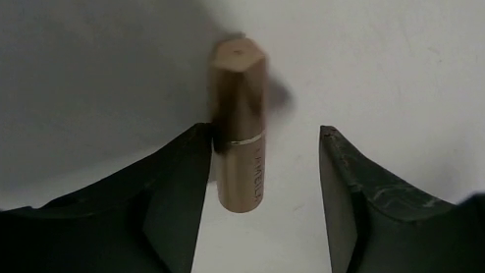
L/R offset to the rose-gold lipstick - 8 mm to the left
